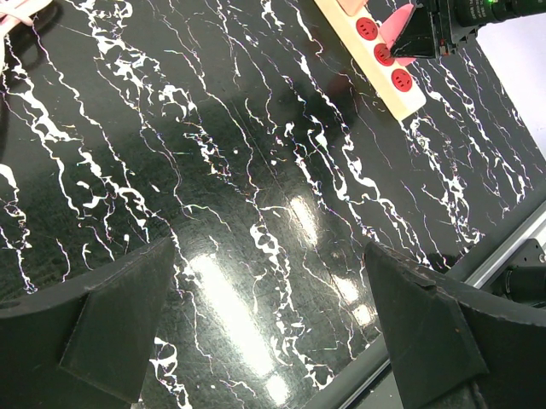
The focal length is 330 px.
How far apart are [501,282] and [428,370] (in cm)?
51.2

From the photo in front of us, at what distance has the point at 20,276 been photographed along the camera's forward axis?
0.297 metres

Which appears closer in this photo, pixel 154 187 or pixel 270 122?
pixel 154 187

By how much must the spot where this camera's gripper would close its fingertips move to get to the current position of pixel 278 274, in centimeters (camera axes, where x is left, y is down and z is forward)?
(-0.7, 5.9, 23.7)

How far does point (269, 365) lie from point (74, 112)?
13.28 inches

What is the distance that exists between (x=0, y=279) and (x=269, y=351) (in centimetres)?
26.5

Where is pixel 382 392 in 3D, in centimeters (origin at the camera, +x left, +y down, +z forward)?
(-13.2, 22.5, 40.1)

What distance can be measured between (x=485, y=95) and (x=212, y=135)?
0.512 metres

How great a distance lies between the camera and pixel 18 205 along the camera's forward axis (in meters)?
0.307

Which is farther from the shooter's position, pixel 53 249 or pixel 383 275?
pixel 53 249

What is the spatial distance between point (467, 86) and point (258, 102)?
40.3 centimetres

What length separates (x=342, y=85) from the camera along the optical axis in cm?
47.7

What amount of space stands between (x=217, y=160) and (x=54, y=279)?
20.2cm

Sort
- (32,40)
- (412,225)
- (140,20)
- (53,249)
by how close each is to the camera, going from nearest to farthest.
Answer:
(53,249)
(32,40)
(140,20)
(412,225)

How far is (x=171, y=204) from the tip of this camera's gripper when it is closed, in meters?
0.236

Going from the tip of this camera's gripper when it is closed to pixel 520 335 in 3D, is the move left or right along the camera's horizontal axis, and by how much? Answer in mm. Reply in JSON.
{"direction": "right", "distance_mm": 46}

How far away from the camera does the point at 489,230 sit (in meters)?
0.528

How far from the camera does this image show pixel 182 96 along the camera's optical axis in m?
0.387

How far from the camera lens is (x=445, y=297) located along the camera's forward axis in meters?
0.085

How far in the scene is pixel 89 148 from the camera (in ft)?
1.113

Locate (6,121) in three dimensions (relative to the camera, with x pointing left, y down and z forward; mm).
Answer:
(259, -83, 317)

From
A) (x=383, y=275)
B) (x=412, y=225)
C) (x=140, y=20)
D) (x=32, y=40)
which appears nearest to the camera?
(x=383, y=275)

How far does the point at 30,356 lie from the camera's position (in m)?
0.061

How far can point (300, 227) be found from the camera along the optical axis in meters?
0.408

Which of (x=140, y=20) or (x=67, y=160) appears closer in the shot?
(x=67, y=160)

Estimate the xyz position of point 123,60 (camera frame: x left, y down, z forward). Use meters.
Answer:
(0.170, -0.166, 0.370)

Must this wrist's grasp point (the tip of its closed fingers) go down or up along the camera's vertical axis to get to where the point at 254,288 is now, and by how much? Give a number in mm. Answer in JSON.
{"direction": "down", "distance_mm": 71}
